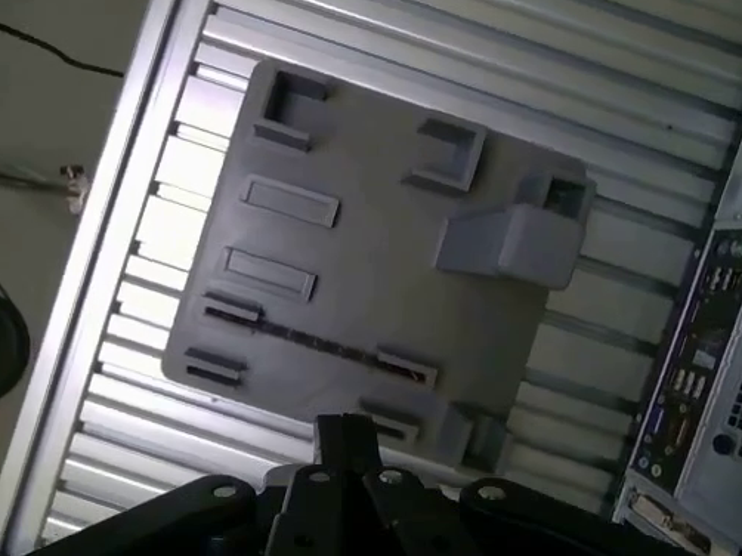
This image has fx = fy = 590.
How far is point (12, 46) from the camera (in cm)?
116.5
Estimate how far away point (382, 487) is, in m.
0.11
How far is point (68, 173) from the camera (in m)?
0.84
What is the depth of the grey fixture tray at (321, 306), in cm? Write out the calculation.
Physical span ≈ 21.6 cm
Edges: (209, 215), (540, 319)
Span in pixels = √((540 - 209)² + (319 - 215)²) = 347 px
Depth = focal length · physical span / span in pixels = 590 · 21.6 / 347 = 36.7 cm
